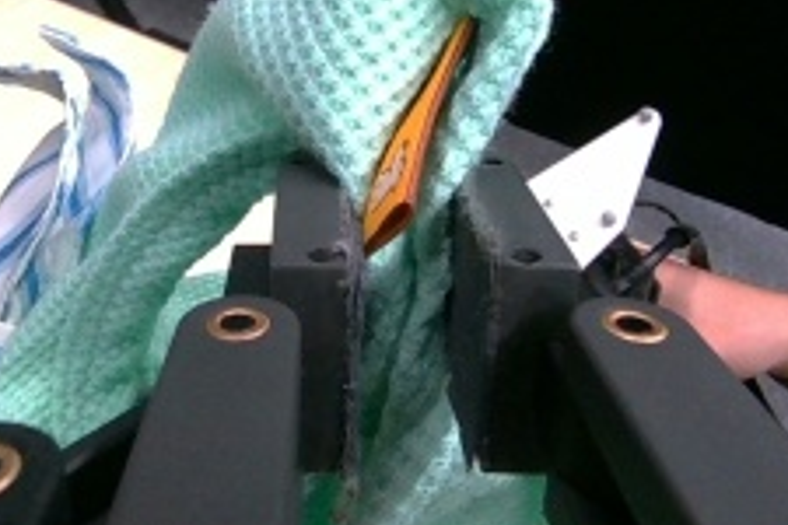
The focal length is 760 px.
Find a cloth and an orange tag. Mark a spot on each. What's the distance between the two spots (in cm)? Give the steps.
Cloth: at (351, 36), depth ≈ 9.4 cm
Orange tag: at (415, 145), depth ≈ 9.6 cm
Gap in the image plane ≈ 1.6 cm
Depth gap = 9.6 − 9.4 = 0.2 cm
Distance = √(gap in the image plane² + depth gap²) = √(1.6² + 0.2²) = 1.6 cm
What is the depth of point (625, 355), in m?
0.07
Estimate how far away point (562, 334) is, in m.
0.07
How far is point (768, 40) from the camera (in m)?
1.02
